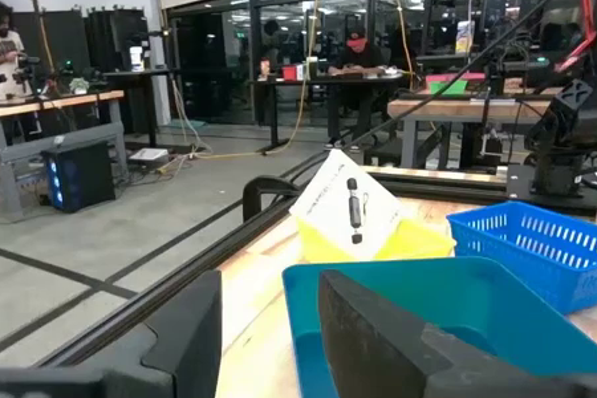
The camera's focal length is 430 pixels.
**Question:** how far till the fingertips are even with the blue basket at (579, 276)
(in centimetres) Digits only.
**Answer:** 23.2

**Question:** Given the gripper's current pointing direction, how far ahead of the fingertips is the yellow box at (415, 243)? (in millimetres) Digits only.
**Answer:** 349

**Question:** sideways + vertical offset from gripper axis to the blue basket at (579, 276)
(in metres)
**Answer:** right by 0.286 / down by 0.120

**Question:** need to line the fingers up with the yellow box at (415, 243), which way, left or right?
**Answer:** right

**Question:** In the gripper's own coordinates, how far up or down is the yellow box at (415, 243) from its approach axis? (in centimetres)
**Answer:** down by 14.1

